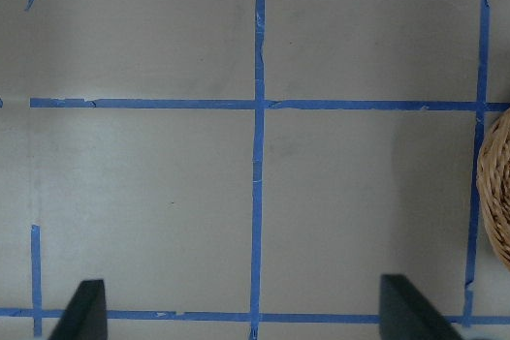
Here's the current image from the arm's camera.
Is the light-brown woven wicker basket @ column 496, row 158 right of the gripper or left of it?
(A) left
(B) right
B
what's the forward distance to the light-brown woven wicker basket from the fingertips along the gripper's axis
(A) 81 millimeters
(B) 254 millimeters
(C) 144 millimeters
B
